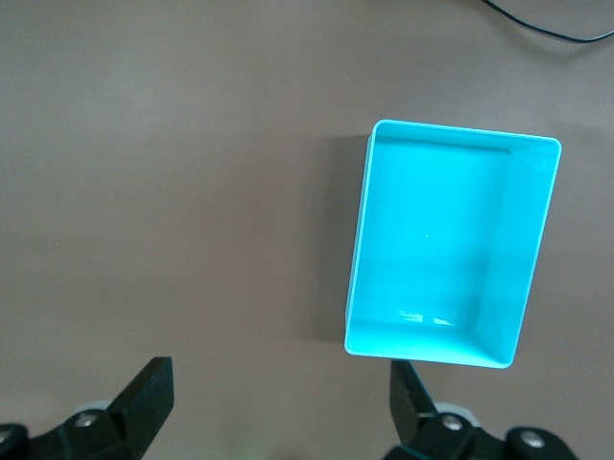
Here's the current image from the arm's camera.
How far is the spot at pixel (14,144) from where the picture was taken, in metres? Format: JSON
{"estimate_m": 0.563}
hey which is further back, the spot at pixel (89,105) or the spot at pixel (520,400)
Format: JSON
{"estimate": "spot at pixel (520,400)"}
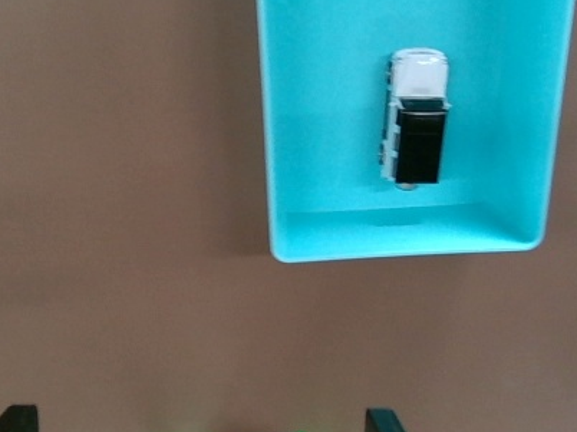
How far is the spot at pixel (204,279) from where the picture was taken, in metres? Format: JSON
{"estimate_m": 0.616}
hey which is further back, the spot at pixel (302,0) or the spot at pixel (82,310)
Format: JSON
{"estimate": "spot at pixel (82,310)"}
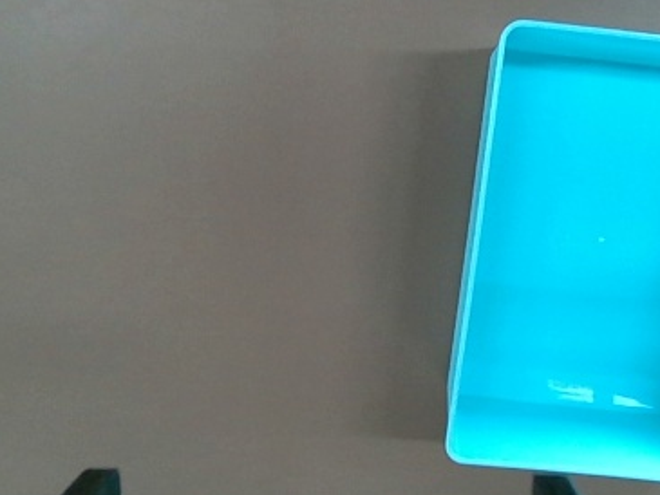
How far is the spot at pixel (541,409) from where the picture was taken, in metres? Format: JSON
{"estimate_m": 0.603}
